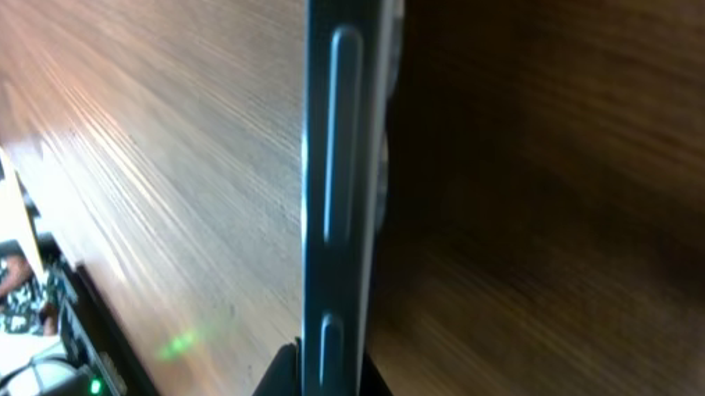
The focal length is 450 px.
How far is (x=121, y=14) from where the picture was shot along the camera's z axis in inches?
7.45

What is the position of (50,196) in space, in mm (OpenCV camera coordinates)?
(-330, -2, 473)

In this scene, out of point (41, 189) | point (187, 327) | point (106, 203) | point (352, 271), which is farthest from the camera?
point (41, 189)

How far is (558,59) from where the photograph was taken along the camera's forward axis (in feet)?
0.235

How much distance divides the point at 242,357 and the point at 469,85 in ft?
0.548

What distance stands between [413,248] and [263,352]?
107 millimetres

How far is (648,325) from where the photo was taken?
0.074 metres

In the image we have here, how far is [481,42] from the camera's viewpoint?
80mm

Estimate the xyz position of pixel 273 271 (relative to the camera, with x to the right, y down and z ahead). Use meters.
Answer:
(-0.028, 0.026, 0.157)

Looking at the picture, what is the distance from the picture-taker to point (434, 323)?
107mm

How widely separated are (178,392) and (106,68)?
0.220 meters

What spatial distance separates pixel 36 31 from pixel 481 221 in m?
0.356

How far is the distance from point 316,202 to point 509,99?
0.043 meters

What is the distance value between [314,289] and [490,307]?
0.162 ft

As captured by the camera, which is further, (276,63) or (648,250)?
(276,63)

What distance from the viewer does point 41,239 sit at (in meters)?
1.994

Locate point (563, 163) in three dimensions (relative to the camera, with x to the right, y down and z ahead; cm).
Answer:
(3.5, -0.6, 7.6)

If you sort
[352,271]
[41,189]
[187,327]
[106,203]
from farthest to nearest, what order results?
1. [41,189]
2. [106,203]
3. [187,327]
4. [352,271]

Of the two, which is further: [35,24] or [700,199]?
[35,24]

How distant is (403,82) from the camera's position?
94 mm

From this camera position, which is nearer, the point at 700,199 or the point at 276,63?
the point at 700,199

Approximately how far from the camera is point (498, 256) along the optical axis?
0.294 ft

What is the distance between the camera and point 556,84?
73 millimetres
